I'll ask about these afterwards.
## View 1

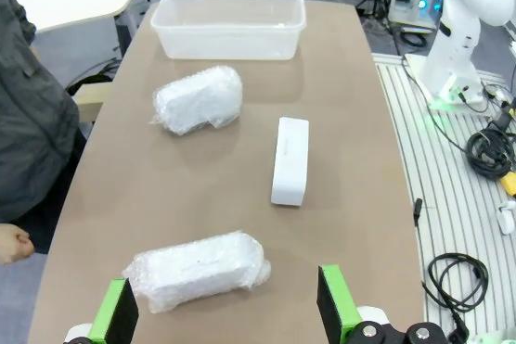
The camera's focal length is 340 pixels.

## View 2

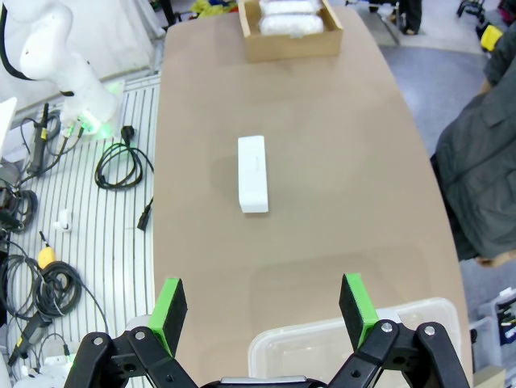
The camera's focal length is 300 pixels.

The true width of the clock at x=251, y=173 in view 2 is 2 in.
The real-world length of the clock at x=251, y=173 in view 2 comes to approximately 5 in.
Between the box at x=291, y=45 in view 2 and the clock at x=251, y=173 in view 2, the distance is 15 in.
